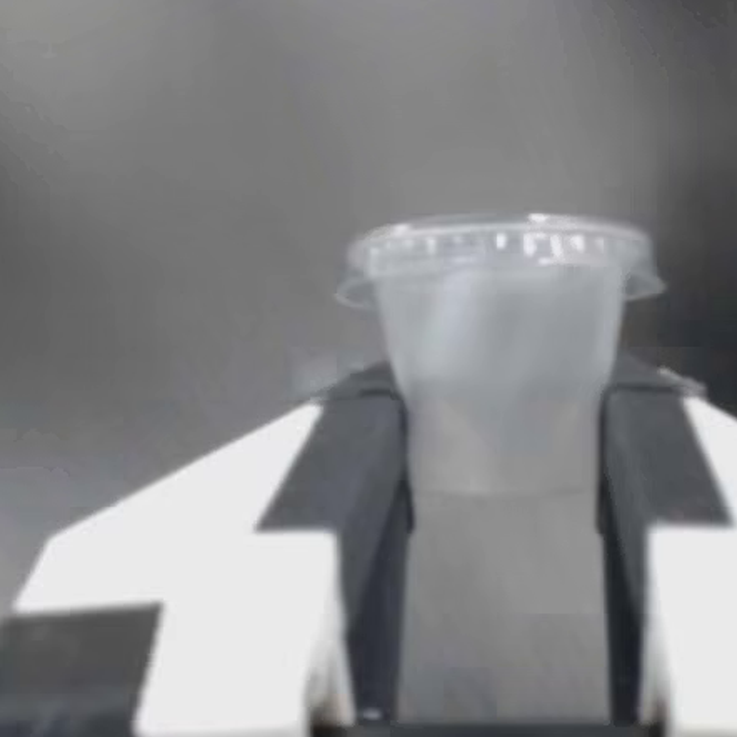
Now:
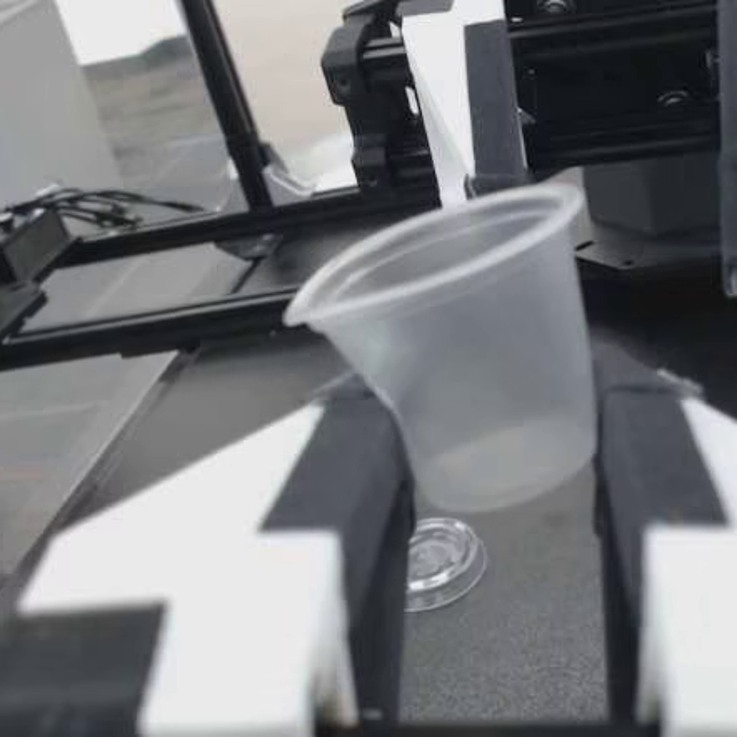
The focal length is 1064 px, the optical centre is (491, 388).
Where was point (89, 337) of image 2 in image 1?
out of view
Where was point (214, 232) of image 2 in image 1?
out of view
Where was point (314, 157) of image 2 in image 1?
out of view
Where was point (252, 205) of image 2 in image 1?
out of view
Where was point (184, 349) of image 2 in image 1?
out of view
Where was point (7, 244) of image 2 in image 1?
out of view
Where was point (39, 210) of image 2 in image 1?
out of view
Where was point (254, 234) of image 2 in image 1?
out of view
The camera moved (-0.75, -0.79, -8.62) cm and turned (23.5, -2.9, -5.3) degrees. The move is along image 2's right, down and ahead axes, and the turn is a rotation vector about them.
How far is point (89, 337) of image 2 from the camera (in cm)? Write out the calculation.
In image 1: out of view, so can't triangulate
Depth by eye ~ 72.0 cm
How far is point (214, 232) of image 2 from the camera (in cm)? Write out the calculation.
In image 1: out of view, so can't triangulate
Depth by eye ~ 85.4 cm
